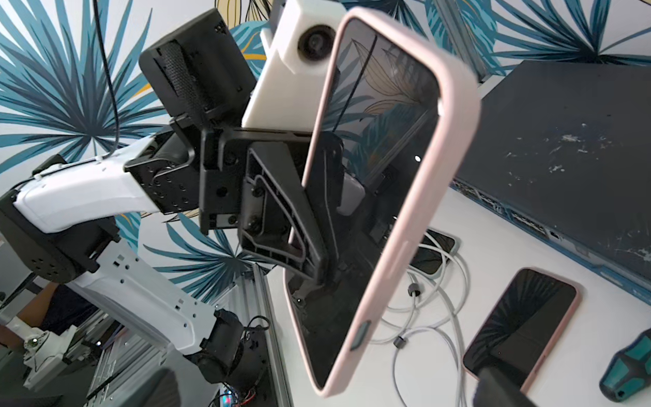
[INFO] the spot at pixel [596, 214]/the spot at pixel [233, 2] closer to camera: spot at pixel [596, 214]
[INFO] the spot at pixel [95, 171] range from camera (m): 0.340
[INFO] estimated depth of the spot at pixel [533, 335] (m): 0.407
